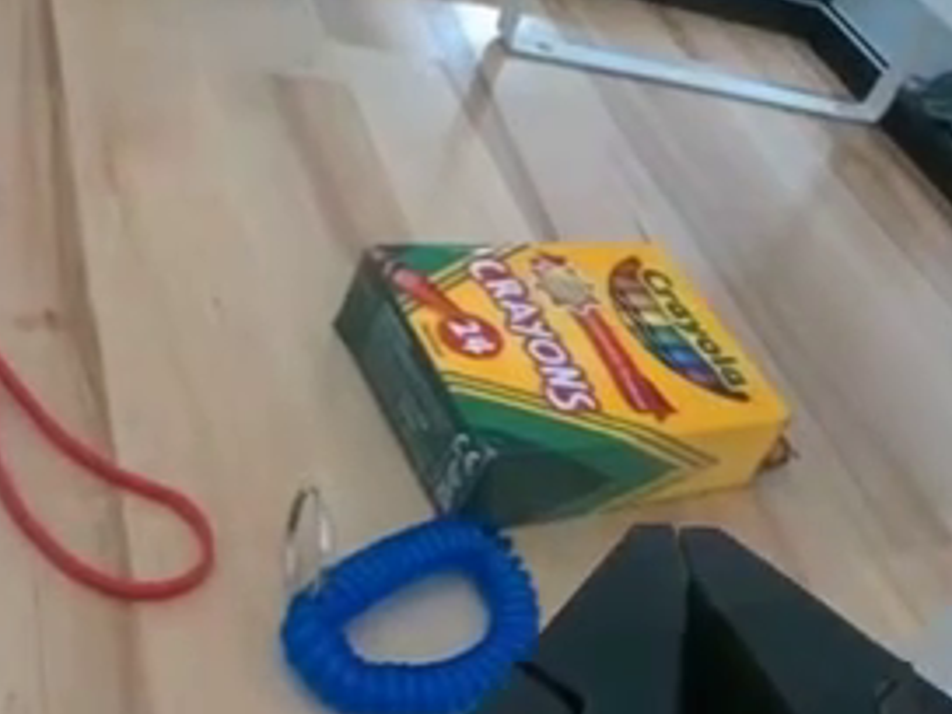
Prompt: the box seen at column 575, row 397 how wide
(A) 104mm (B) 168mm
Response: A

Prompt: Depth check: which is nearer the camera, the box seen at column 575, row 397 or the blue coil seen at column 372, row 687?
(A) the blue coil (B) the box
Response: A

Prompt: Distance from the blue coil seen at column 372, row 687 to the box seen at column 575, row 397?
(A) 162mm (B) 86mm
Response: B

